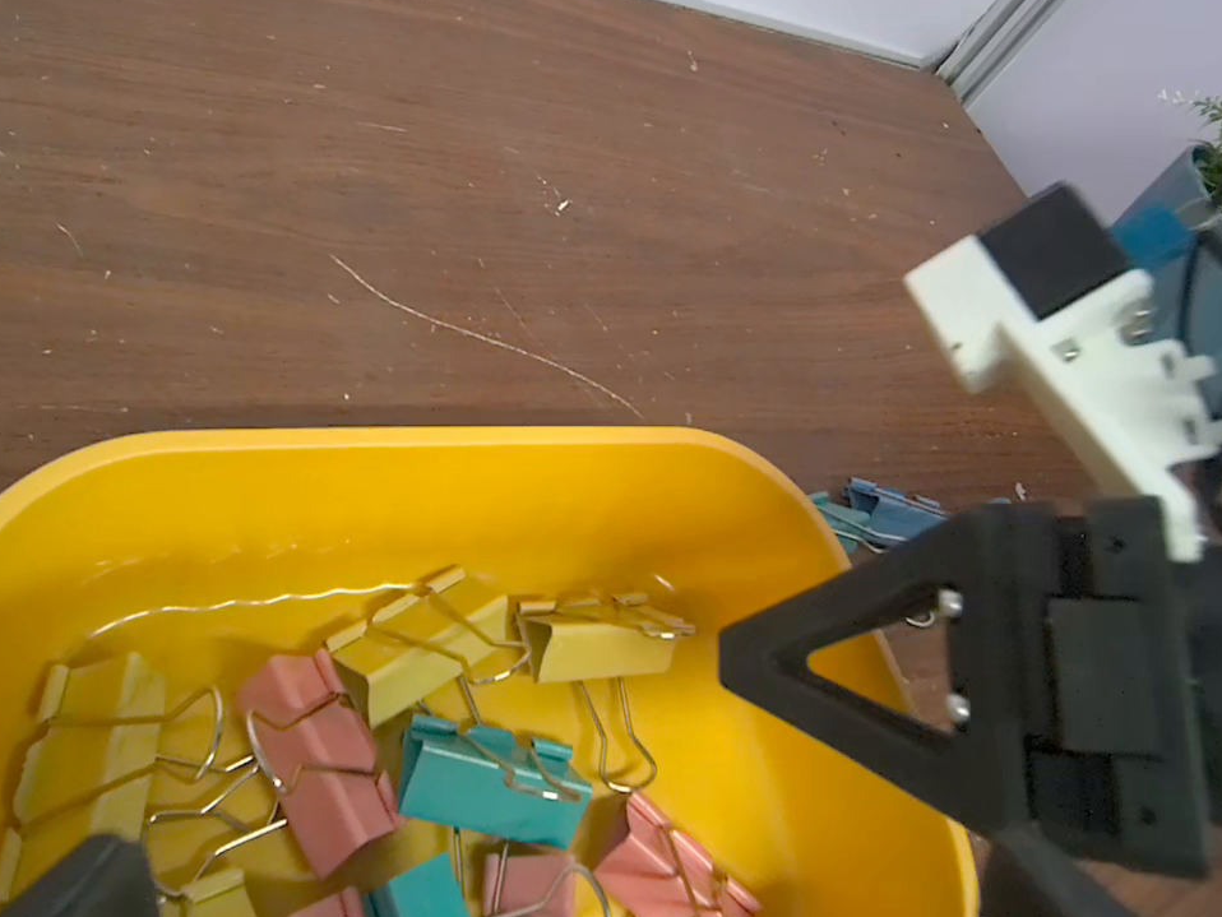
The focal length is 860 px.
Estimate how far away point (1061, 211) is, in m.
0.219
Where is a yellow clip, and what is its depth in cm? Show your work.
Position in the image: (438, 626)
Edge pixels: (343, 681), (507, 599)
Apparent size = √((507 − 343)² + (681 − 599)²) = 183 px
Actual size ≈ 5.5 cm
Depth = focal length × actual size ÷ apparent size = 860 × 5.5 ÷ 183 = 25.8 cm
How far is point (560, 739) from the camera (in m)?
0.268
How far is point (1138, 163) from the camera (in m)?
0.636
